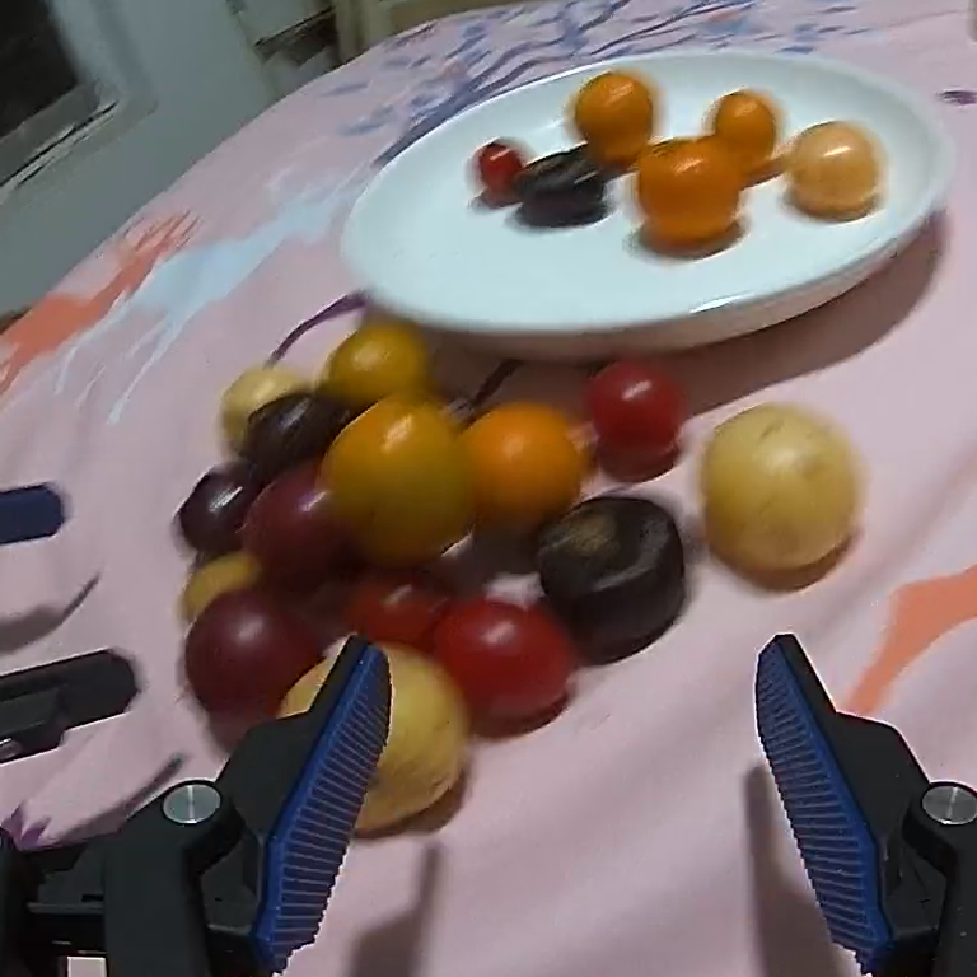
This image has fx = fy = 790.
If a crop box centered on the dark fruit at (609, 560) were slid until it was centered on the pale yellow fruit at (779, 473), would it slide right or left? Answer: right
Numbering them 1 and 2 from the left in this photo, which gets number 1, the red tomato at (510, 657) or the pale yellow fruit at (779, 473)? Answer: the red tomato
